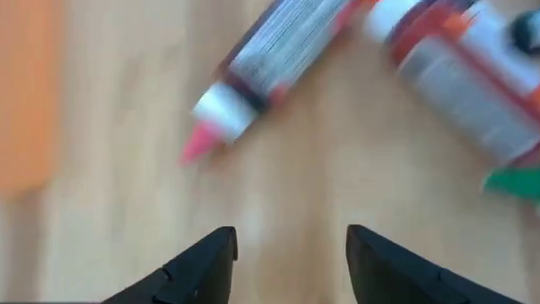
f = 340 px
Determine the left-right offset of the pink-tipped bottle at (270,65) from the fingertips. In centimetres, please. Number only. Use signs: + is left. Answer: +0.6
How much approach distance remains between the fingertips and the pink-tipped bottle at (270,65) in centimetres? Number only. Answer: 7.0
